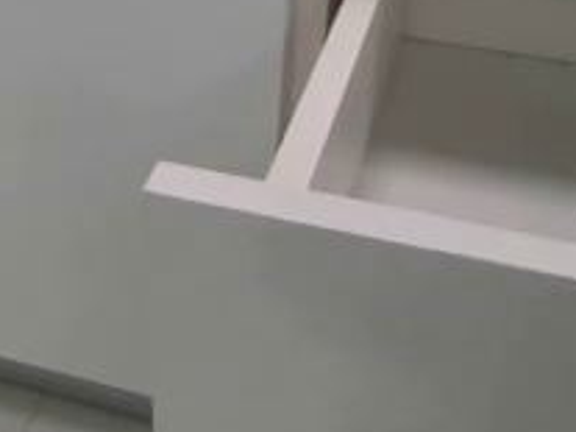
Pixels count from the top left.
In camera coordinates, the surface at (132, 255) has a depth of 63.0 cm.
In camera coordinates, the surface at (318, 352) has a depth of 32.5 cm.
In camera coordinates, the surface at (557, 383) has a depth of 30.6 cm.
